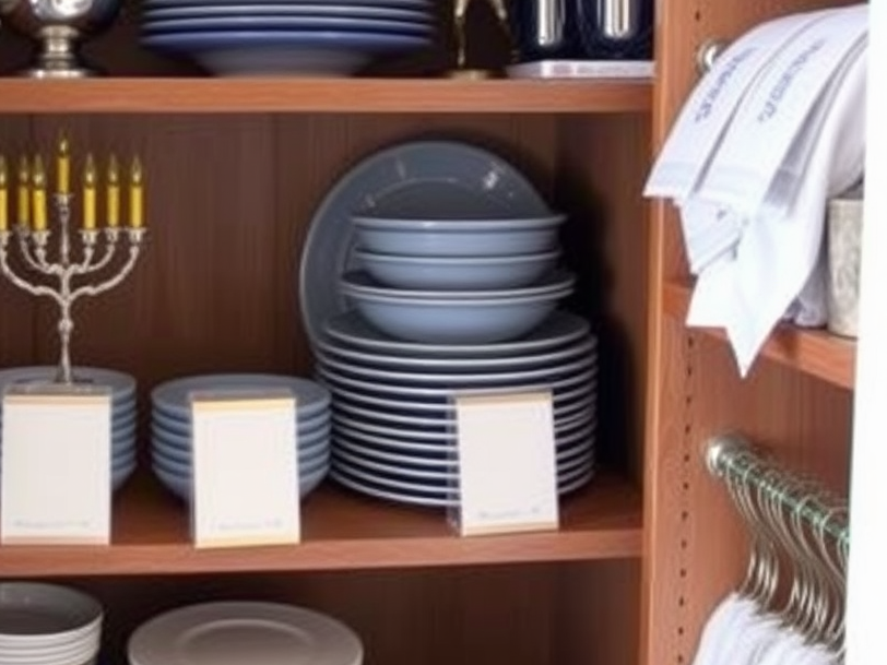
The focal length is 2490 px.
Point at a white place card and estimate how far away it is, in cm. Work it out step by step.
Pixel: (56, 466)
Edge pixels: (52, 543), (60, 387)
Apparent span = √((60 − 52)² + (543 − 387)²) = 156 px
True span ≈ 14.2 cm
Distance from the camera = focal length × true span / apparent span = 2490 × 14.2 / 156 = 226.7 cm
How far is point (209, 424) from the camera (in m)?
2.267
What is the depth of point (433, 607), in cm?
272.1
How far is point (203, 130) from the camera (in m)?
2.615
